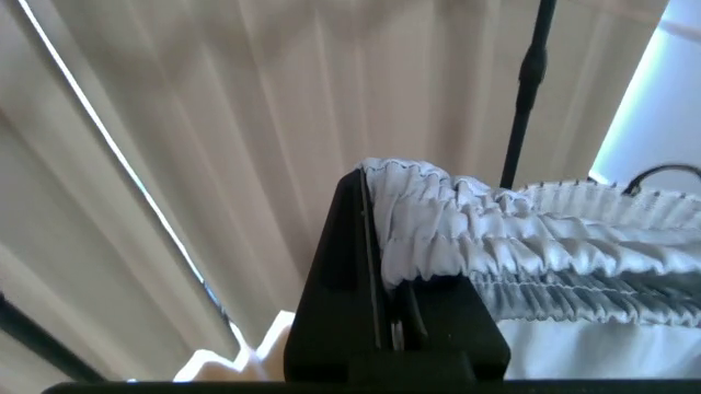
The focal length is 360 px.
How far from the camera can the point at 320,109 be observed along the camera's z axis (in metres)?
0.69

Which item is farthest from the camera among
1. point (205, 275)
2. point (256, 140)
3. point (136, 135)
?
point (205, 275)

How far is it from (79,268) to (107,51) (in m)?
0.43

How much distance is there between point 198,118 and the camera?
63.1 centimetres

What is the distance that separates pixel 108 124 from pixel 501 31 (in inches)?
30.62

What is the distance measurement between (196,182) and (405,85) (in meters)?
0.47

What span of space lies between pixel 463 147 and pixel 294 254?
20.18 inches

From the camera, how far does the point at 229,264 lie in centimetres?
85.1

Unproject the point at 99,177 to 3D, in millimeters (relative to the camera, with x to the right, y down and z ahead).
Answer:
(-411, -28, 599)

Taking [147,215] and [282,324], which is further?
[282,324]

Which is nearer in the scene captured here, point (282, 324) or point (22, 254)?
point (22, 254)

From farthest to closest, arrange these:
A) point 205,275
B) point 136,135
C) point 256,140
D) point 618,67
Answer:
1. point 618,67
2. point 205,275
3. point 256,140
4. point 136,135

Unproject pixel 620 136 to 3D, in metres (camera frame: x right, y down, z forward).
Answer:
(0.914, -0.193, 1.173)

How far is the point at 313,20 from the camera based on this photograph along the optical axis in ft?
1.91

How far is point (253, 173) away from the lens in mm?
701

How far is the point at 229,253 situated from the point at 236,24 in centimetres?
49.7

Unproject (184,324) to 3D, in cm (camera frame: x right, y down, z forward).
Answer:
(-41.5, 33.7, 92.3)

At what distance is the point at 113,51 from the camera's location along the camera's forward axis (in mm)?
514

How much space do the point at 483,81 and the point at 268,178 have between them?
0.53 m

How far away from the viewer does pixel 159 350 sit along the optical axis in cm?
92.0

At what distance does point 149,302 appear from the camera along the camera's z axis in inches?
33.44

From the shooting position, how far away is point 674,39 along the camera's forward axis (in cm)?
96.3

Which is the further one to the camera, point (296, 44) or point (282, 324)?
point (282, 324)
